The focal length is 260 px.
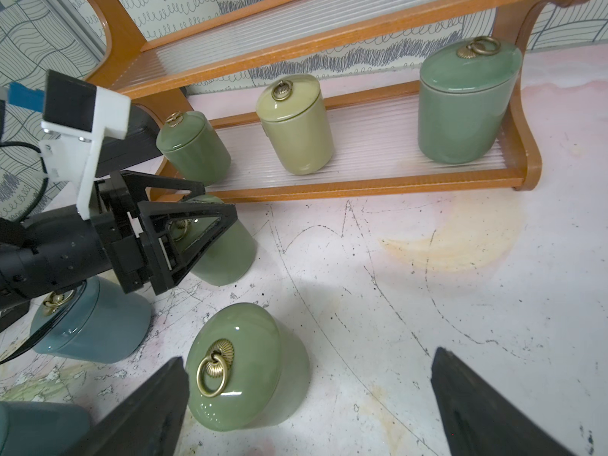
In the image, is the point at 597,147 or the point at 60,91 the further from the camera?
the point at 597,147

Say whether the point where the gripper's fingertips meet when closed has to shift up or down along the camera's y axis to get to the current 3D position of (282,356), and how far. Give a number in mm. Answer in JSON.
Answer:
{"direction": "down", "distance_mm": 33}

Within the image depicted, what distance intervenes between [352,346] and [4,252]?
26.7cm

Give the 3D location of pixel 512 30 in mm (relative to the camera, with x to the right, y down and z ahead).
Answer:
(203, -180, 241)

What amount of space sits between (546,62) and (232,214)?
44.7 cm

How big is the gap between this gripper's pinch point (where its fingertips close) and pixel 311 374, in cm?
15.5

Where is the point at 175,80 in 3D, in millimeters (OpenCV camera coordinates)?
(-133, -143, 264)

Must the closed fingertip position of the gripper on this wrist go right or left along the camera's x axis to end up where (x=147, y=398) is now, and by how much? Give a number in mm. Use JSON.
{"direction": "left", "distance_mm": 48}

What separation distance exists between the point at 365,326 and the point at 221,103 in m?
0.531

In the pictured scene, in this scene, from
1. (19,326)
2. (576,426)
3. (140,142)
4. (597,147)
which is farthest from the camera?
(140,142)

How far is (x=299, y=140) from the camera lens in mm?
296

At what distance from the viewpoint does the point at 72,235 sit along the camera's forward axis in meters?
0.193

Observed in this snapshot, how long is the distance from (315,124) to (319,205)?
0.091 meters

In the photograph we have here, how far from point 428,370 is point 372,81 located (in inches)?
16.15

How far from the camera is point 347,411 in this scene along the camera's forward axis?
0.210 m

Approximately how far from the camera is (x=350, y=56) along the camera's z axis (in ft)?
1.528

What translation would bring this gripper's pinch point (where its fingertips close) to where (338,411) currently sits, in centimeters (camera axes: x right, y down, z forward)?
(2.6, 9.1, 11.5)

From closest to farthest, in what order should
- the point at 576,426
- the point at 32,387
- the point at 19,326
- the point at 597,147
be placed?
the point at 576,426
the point at 597,147
the point at 32,387
the point at 19,326

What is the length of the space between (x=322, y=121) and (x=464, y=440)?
0.284m

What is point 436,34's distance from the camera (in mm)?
398

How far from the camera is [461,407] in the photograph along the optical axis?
7.8cm

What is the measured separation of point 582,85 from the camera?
0.297 metres

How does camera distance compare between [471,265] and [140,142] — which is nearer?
[471,265]

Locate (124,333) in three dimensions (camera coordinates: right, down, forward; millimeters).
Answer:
(-194, 106, 282)

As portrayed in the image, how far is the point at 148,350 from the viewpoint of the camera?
298mm

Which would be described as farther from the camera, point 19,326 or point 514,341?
point 19,326

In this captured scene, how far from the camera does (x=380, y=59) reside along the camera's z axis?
1.488 ft
